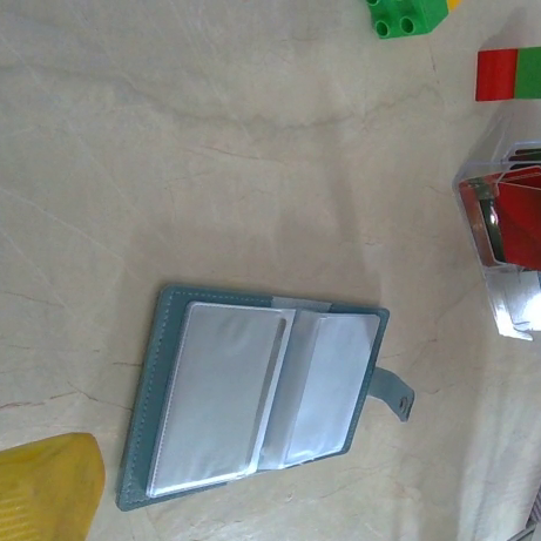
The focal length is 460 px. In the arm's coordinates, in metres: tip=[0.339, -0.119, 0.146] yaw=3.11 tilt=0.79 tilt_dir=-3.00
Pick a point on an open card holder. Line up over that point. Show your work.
Open card holder: at (252, 405)
Spot straight below the gripper: (97, 300)
Error right in the picture ≈ 0.062 m
Error up in the picture ≈ -0.073 m
Picture right, in the arm's axes = (cos(yaw), sin(yaw)) = (cos(3.11), sin(3.11)) = (-1.000, 0.032)
Picture up, in the arm's axes = (-sin(yaw), cos(yaw)) = (-0.032, -1.000)
Move = error right · picture right + error up · picture up = 0.062 · (-1.000, 0.032) + (-0.073) · (-0.032, -1.000) = (-0.060, 0.075) m
New position = tip + move = (0.339, -0.119) + (-0.060, 0.075) = (0.279, -0.044) m
Distance to move = √((-0.060)² + 0.075²) = 0.096 m
Lined up to begin with (within 0.02 m)? 0.096 ≥ 0.02, so no
